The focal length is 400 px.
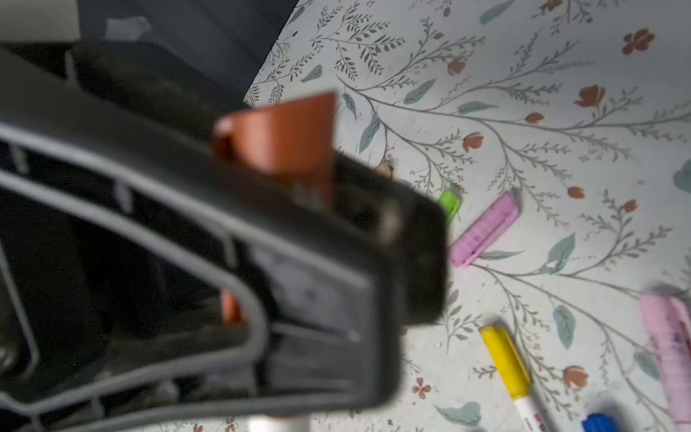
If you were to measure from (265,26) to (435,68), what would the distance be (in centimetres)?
32.4

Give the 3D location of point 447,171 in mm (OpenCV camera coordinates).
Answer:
(76, -32, 335)

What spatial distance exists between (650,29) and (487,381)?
23.3 cm

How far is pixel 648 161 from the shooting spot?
0.875 ft

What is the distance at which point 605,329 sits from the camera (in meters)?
0.245

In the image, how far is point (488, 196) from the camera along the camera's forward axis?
0.310 metres

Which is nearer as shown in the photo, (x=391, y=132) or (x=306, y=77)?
(x=391, y=132)

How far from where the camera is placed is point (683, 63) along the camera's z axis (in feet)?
0.912

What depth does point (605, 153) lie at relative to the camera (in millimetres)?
281

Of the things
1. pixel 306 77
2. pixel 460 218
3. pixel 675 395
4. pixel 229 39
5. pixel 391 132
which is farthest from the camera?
pixel 229 39

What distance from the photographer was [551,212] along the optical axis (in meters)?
0.283

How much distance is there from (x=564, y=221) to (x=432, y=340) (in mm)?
109

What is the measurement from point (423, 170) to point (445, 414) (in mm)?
173

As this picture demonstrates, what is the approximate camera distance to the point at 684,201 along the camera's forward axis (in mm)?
250

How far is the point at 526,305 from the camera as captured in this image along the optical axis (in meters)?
0.270

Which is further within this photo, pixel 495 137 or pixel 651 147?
pixel 495 137

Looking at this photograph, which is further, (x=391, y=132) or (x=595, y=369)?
(x=391, y=132)

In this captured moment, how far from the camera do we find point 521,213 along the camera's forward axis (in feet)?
0.962

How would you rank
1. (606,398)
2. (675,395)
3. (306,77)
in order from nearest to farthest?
(675,395), (606,398), (306,77)

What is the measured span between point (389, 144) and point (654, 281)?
0.673 feet

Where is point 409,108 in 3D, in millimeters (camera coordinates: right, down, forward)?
(53, -90, 379)

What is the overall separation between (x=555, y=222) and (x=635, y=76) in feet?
0.322

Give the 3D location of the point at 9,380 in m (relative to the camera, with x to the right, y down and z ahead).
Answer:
(-0.057, 0.026, 0.059)
